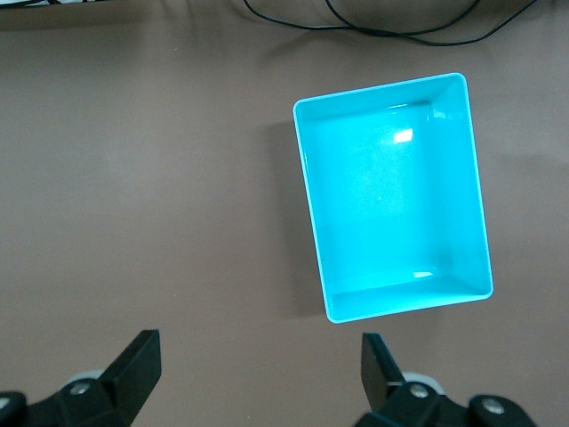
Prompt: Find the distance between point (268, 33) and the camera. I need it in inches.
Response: 22.4 in

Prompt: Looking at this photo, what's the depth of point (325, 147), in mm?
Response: 579 mm

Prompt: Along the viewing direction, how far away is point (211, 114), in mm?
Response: 580 mm

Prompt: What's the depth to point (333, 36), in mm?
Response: 568 mm

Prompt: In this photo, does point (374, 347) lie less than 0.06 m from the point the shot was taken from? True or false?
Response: false

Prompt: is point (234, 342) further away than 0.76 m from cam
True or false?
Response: false

